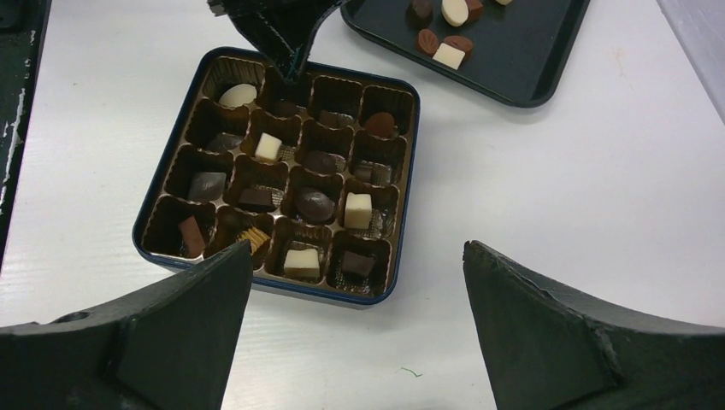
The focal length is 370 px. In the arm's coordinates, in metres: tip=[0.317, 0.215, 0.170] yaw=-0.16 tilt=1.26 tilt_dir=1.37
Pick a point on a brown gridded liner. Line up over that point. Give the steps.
Brown gridded liner: at (356, 94)
Spot straight below the gripper: (340, 287)
Offset right in the picture ≈ 0.011 m
Offset up in the picture ≈ 0.166 m
Picture right, in the arm's axes = (cos(yaw), sin(yaw)) = (cos(-0.16), sin(-0.16)) = (0.987, -0.159)
Picture up, in the arm's axes = (-sin(yaw), cos(yaw)) = (0.159, 0.987)
Move = offset right × picture right + offset up × picture up = 0.011 × (0.987, -0.159) + 0.166 × (0.159, 0.987) = (0.037, 0.162) m
Goal = tip + move = (0.317, 0.215) + (0.037, 0.162) = (0.354, 0.377) m
Length of the move = √(0.037² + 0.162²) = 0.166 m
Lined up to begin with (within 0.02 m)? 0.166 ≥ 0.02, so no
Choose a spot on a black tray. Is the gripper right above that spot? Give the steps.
Black tray: at (521, 34)
Spot straight below the gripper: (340, 287)
Offset right in the picture ≈ 0.205 m
Offset up in the picture ≈ 0.295 m
Picture right, in the arm's axes = (cos(yaw), sin(yaw)) = (cos(-0.16), sin(-0.16)) = (0.987, -0.159)
Picture up, in the arm's axes = (-sin(yaw), cos(yaw)) = (0.159, 0.987)
Move = offset right × picture right + offset up × picture up = 0.205 × (0.987, -0.159) + 0.295 × (0.159, 0.987) = (0.249, 0.259) m
Goal = tip + move = (0.317, 0.215) + (0.249, 0.259) = (0.566, 0.474) m
Length of the move = √(0.249² + 0.259²) = 0.359 m
Lined up (within 0.02 m)? 0.359 ≥ 0.02, so no
